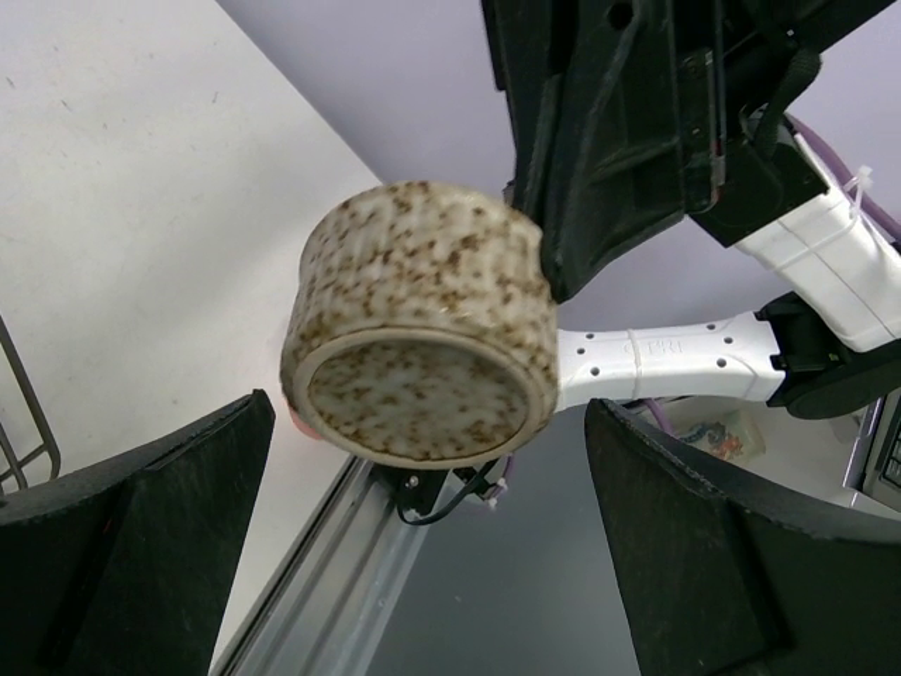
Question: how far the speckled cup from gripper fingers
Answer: roughly 3.9 cm

